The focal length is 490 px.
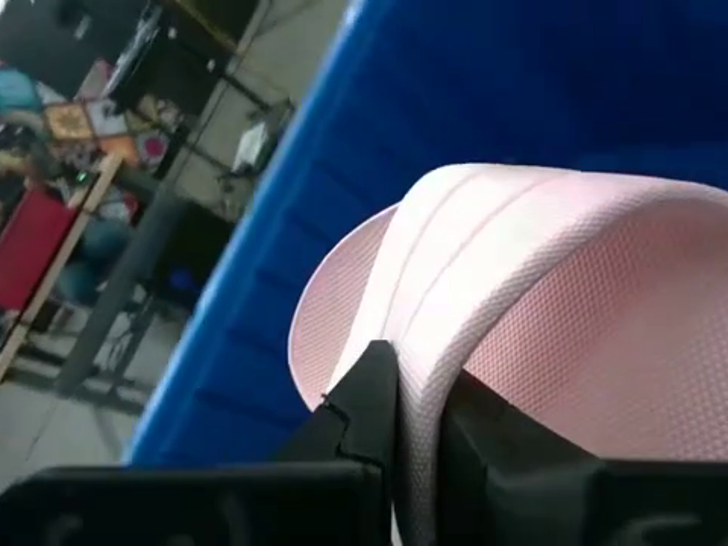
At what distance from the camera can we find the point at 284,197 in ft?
0.804

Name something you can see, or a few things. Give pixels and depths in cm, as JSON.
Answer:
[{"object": "pink slide", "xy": [429, 398], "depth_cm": 7.9}]

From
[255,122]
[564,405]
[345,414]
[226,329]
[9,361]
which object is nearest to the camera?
[345,414]

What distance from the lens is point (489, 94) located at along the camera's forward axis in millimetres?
294

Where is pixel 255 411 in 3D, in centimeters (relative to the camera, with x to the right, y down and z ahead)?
(-5.5, 7.1, 24.7)

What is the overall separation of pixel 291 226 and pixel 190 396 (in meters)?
0.096

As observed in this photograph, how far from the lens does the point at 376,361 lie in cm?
9.2

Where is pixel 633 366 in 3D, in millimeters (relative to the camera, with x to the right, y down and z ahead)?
(67, 23, 123)

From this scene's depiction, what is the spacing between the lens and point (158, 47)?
2.779 m

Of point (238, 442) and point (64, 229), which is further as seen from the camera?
point (64, 229)

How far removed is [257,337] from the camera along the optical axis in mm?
246

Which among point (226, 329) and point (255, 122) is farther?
point (255, 122)

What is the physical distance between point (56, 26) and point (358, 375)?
331.9 cm

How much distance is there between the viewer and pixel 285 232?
249 mm

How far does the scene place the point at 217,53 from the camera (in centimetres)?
300.6

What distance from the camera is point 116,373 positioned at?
2.826m

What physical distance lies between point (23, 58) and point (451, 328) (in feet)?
10.718
